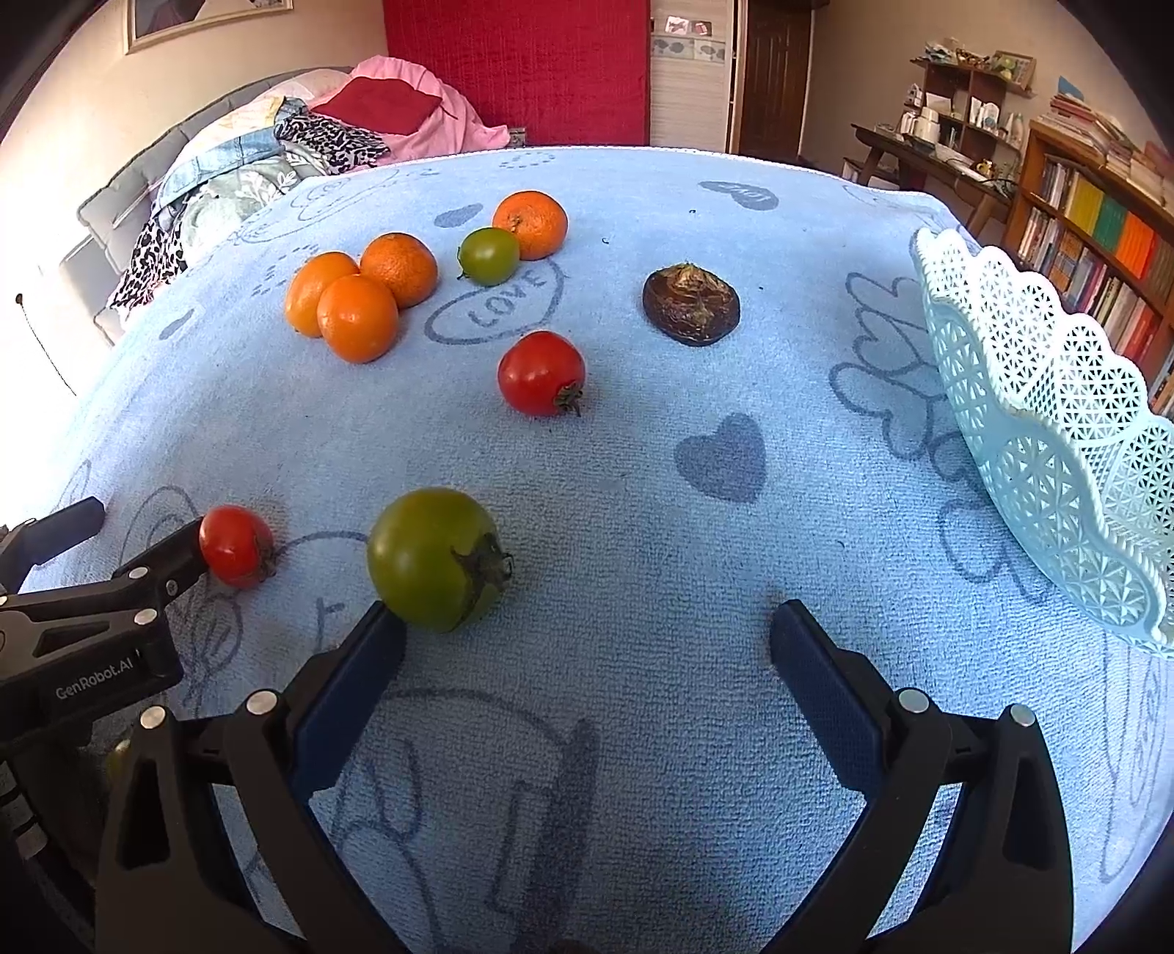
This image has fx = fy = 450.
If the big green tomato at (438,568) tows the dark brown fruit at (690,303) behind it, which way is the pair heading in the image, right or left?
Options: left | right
left
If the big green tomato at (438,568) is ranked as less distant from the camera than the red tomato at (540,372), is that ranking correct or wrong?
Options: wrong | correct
correct
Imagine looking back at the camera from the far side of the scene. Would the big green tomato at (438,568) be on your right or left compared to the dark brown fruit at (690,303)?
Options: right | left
right
